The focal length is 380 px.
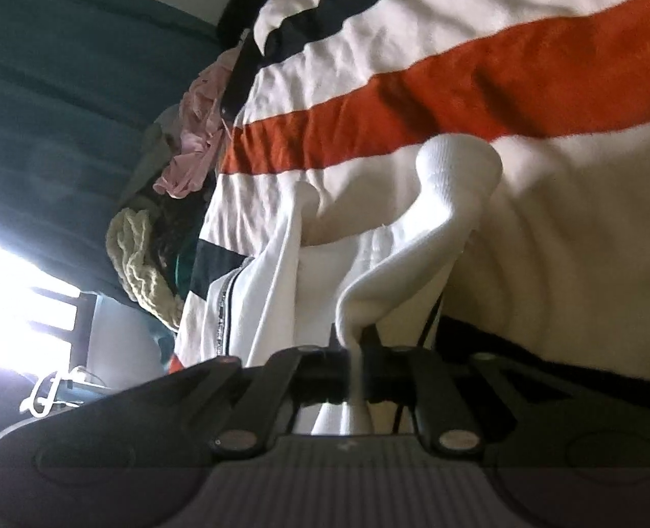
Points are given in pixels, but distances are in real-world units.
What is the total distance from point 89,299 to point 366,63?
169.6cm

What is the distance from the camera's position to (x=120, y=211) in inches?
52.65

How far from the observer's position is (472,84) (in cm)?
20.7

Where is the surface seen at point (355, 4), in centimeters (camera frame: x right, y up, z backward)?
(3.2, 30.4, -37.1)

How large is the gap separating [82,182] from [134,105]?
42.1cm

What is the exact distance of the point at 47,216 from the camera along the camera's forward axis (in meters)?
1.282

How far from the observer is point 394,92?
10.90 inches

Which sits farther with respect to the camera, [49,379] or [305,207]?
[49,379]

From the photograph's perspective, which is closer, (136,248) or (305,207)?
(305,207)

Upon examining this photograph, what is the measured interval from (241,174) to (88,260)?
1223 mm

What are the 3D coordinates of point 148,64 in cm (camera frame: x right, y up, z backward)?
(-85.7, 92.8, -148.7)

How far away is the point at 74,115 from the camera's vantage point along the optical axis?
1329 millimetres

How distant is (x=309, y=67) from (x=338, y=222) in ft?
0.830

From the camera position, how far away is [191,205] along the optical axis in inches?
47.82

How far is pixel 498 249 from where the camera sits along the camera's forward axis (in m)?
0.173

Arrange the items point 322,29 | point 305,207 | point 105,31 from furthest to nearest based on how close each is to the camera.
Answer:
point 105,31 → point 322,29 → point 305,207

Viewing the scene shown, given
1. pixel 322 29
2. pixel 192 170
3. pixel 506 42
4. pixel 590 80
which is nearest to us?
pixel 590 80

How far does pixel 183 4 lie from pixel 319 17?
156.6cm

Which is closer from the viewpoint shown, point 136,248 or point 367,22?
point 367,22

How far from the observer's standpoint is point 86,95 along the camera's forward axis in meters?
1.349

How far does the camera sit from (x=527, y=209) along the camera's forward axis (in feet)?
0.543

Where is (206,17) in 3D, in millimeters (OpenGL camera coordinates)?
(-628, 1236, -1571)

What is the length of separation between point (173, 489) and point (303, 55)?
1.713 feet
